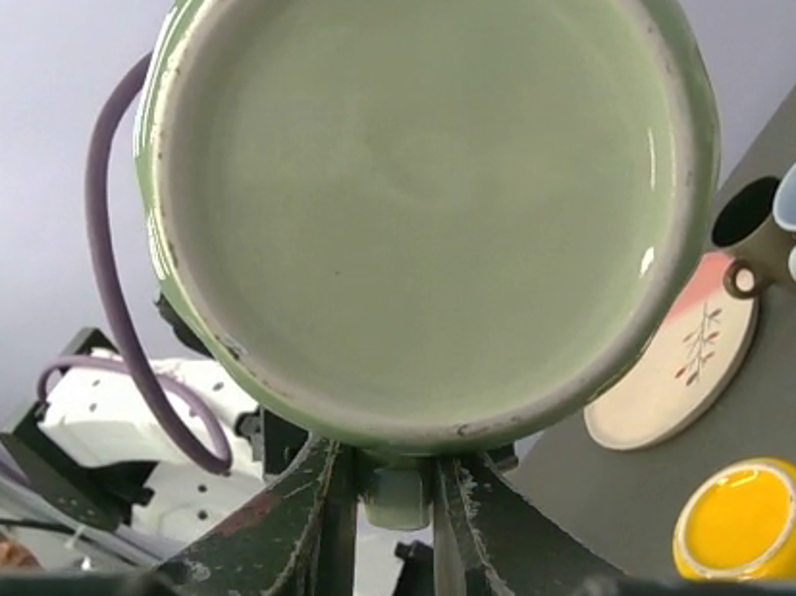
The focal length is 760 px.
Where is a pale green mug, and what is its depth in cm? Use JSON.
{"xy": [426, 141], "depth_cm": 10.1}
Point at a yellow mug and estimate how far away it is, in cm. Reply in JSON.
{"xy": [760, 519], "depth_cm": 37.7}
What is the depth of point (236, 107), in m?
0.102
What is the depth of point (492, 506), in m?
0.096
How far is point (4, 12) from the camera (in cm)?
71.7
